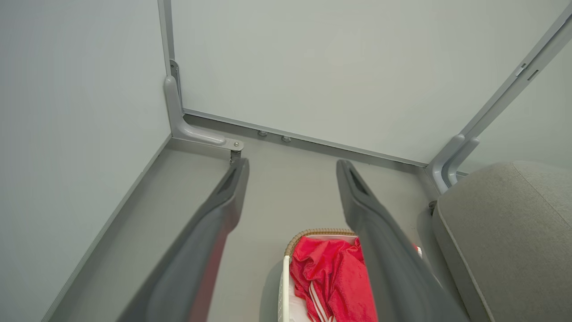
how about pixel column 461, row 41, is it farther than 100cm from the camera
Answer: no
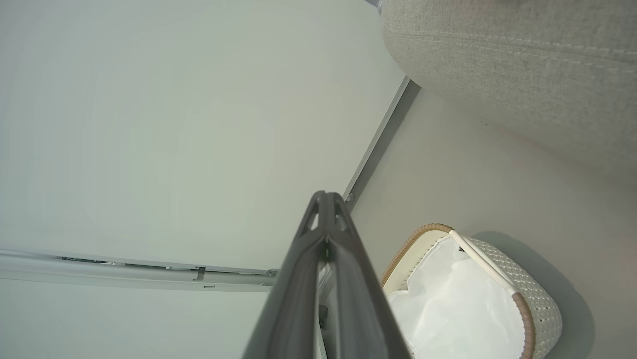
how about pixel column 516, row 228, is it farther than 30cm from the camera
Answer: yes
